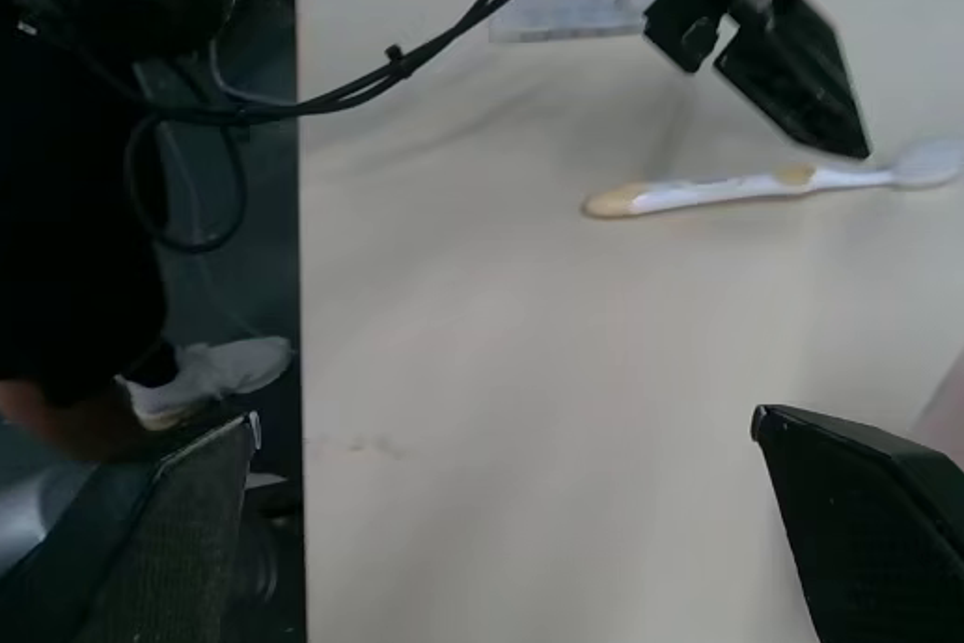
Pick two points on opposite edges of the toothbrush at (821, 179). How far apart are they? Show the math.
Physical size: about 18.3 cm
Edges: (586, 213), (963, 160)
Apparent size = sqrt((963 - 586)^2 + (213 - 160)^2) = 381 px
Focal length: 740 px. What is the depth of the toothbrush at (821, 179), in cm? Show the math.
Distance = focal length * physical size / apparent size = 740 * 18.3 / 381 = 35.5 cm
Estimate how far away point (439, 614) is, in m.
0.252
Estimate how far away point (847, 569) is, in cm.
8.1
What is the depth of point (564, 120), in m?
0.397
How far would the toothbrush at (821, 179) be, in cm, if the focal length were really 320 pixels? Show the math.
Distance = focal length * physical size / apparent size = 320 * 18.3 / 381 = 15.4 cm
